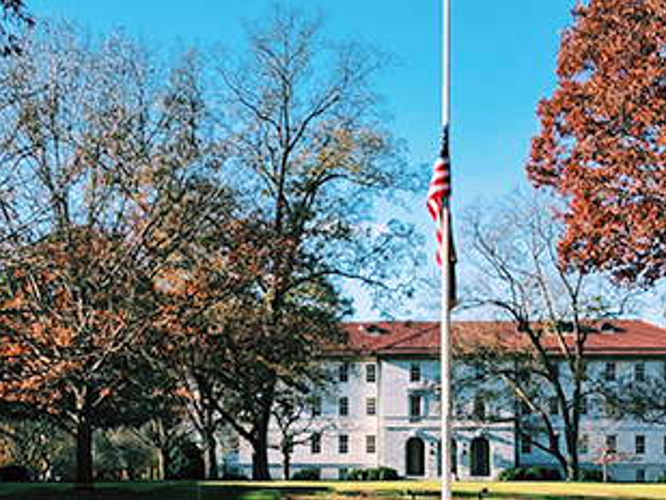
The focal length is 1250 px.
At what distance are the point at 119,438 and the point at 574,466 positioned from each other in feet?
86.1

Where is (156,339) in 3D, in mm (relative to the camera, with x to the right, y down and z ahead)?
(-4111, 2087, 29577)

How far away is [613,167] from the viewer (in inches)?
934

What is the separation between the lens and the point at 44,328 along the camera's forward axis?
88.4ft

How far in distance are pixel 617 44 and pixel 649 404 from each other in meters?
32.5

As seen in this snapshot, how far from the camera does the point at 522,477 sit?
65.5m

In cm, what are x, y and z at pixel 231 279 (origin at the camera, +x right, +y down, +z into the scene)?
(-251, 72, 3137)

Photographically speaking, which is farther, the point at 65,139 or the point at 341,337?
the point at 341,337

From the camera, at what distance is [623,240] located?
24.3 meters

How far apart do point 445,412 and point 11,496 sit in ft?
39.4

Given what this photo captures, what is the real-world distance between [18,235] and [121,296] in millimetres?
2963

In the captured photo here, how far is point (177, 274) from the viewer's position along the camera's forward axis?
3154 cm

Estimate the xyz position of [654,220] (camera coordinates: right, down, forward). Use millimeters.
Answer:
(6024, -546, 23133)

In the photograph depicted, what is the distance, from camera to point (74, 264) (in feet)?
88.6

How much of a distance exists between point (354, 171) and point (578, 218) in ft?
54.3

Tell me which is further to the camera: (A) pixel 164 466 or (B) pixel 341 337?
(A) pixel 164 466

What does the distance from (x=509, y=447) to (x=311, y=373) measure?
141 feet

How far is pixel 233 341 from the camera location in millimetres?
33406

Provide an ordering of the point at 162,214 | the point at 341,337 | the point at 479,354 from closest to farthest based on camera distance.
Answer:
the point at 162,214
the point at 341,337
the point at 479,354

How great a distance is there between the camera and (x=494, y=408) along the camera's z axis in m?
70.1

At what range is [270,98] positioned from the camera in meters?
40.8

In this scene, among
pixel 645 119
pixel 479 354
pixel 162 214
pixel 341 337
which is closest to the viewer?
pixel 645 119

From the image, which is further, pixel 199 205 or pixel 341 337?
pixel 341 337
